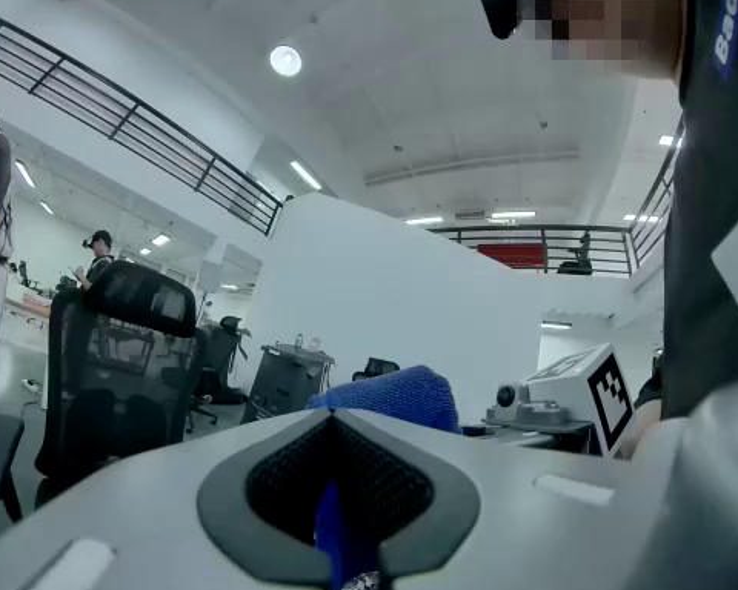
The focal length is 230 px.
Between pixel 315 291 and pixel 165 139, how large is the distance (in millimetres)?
3320

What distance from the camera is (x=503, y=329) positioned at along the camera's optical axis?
193.7cm

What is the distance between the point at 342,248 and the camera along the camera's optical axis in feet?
9.778

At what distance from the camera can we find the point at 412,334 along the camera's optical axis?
222.0cm

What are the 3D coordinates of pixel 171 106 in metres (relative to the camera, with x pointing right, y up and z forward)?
(-2.890, 2.993, 2.186)

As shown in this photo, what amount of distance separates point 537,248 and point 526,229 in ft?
1.259

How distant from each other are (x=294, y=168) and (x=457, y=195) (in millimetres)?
4176

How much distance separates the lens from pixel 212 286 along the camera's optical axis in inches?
100.51

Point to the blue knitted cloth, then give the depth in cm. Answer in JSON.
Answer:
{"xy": [395, 394], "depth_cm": 12.4}

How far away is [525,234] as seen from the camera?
3594mm

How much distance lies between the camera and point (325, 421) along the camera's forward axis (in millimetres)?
97

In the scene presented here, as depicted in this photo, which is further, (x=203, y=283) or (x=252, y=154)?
(x=252, y=154)

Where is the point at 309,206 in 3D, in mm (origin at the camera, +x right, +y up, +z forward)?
(-975, 1519, 3724)

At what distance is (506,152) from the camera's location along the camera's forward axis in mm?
4466

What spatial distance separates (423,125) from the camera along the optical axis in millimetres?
4249

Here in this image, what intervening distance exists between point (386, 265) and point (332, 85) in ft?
12.929

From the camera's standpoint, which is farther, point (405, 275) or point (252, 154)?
point (252, 154)
